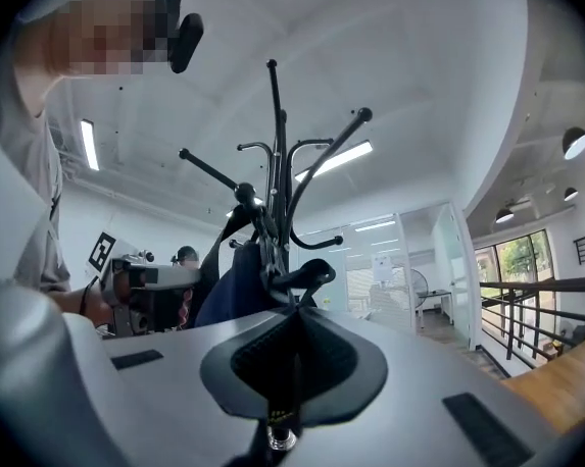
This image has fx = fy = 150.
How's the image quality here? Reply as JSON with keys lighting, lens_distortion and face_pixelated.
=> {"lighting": "bright", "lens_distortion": "strong fisheye", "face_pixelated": true}
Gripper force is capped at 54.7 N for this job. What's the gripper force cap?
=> 54.7 N
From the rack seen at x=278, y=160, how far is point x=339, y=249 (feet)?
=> ~9.1 ft
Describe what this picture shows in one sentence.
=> A wide-angle view from a gripper camera looks past the dark gripper jaws and a pale grey surface at a black coat stand with dark items hanging on it, in a white-walled office with a person at the left edge.
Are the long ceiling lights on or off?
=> On
